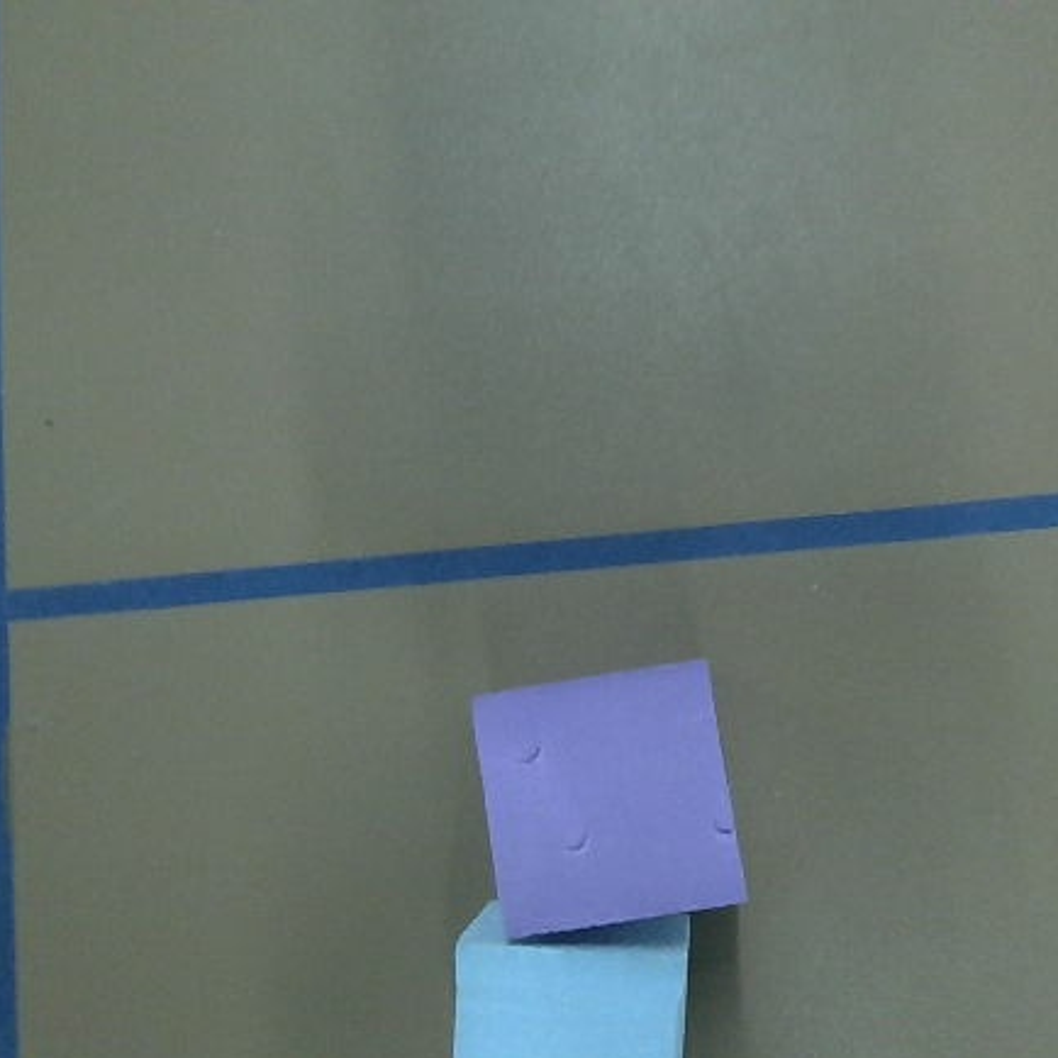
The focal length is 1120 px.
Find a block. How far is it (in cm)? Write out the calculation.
Position in the image: (569, 1022)
Opposite edges: (454, 1035), (680, 1052)
Apparent size = sqrt((680 - 454)**2 + (1052 - 1035)**2) = 227 px
True size ~ 5.7 cm
Distance = focal length * true size / apparent size = 1120 * 5.7 / 227 = 28.1 cm
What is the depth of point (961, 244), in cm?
37.7
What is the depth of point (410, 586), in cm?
37.7
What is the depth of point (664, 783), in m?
0.290
